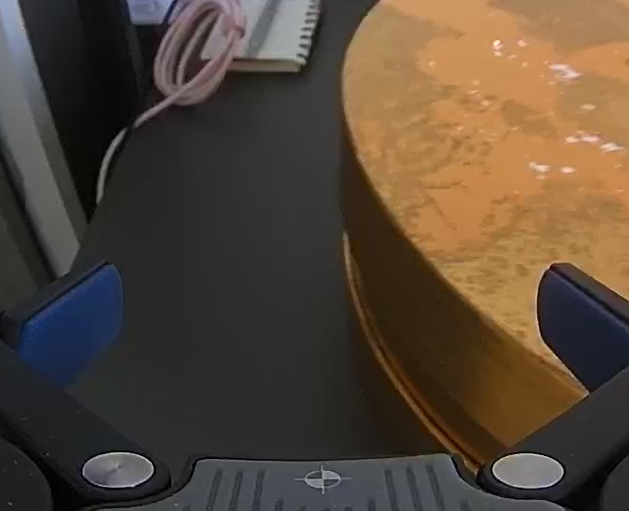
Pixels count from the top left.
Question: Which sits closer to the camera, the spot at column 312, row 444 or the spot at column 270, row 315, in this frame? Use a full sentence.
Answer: Checking the spot at column 312, row 444 against the spot at column 270, row 315, the one with less depth is the spot at column 312, row 444.

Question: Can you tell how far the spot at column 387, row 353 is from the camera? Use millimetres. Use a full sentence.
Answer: The distance between the lens and the spot at column 387, row 353 is 259 mm.

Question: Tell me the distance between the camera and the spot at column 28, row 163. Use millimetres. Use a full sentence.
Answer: The z-distance from the camera to the spot at column 28, row 163 is 468 mm.

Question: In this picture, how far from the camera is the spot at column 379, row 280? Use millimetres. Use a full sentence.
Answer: The image puts the spot at column 379, row 280 at a depth of 239 mm.

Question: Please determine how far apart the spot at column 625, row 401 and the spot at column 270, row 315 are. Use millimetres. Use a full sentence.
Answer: distance from the spot at column 625, row 401 to the spot at column 270, row 315 is roughly 268 mm

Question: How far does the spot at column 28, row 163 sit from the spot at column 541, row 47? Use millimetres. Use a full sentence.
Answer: From the spot at column 541, row 47 to the spot at column 28, row 163 it is 359 mm.

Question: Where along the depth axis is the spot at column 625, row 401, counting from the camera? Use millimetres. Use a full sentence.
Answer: The distance from the camera to the spot at column 625, row 401 is 77 mm.

